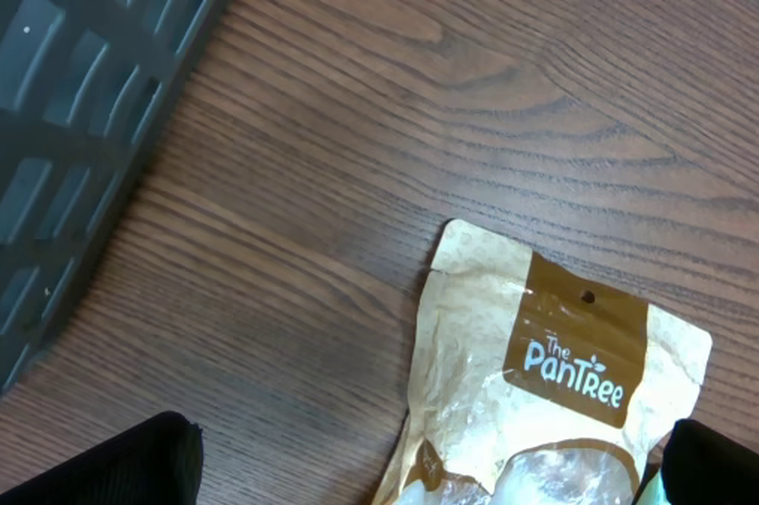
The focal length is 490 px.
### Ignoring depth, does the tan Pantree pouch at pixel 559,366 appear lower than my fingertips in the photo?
No

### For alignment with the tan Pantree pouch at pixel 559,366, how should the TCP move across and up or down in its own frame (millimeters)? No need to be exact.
60 mm right / 60 mm down

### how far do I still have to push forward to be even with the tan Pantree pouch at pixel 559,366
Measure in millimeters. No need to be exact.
Approximately 103 mm

